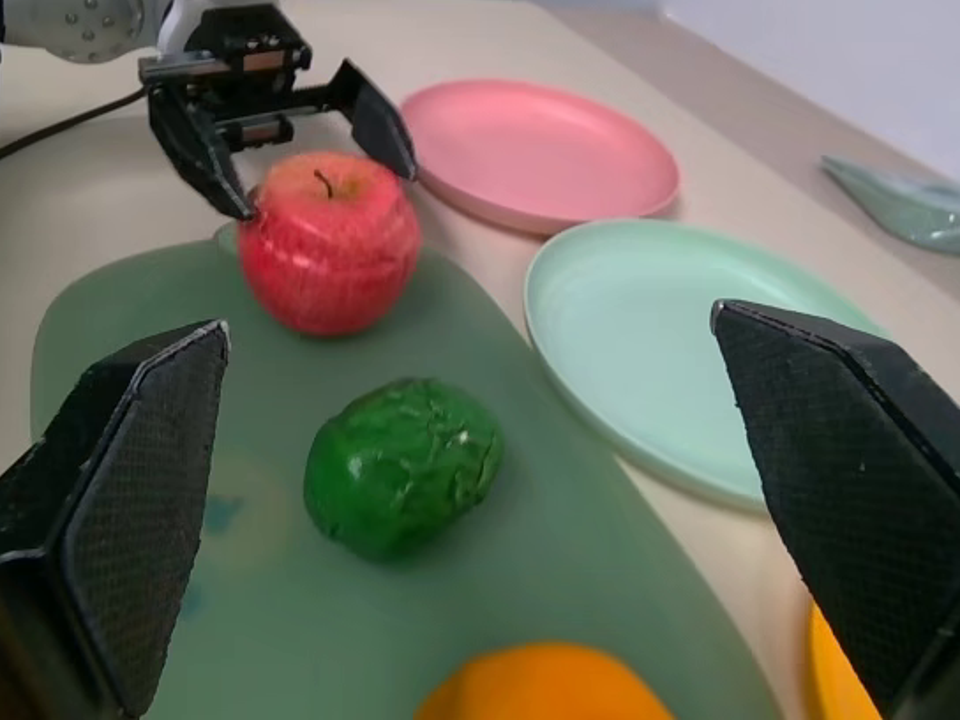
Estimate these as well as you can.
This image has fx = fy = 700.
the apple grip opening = 3 in
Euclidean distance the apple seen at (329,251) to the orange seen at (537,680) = 7 in
